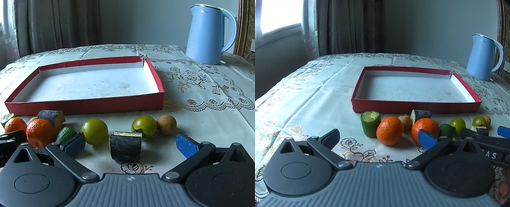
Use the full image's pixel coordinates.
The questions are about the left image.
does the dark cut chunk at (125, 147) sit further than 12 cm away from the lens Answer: Yes
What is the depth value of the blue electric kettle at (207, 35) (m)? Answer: About 0.410 m
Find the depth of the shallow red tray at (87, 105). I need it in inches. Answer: About 8.5 in
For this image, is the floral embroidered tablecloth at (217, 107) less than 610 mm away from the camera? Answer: Yes
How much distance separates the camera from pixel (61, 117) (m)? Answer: About 0.196 m
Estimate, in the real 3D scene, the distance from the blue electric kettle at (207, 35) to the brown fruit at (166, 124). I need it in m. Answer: About 0.430 m
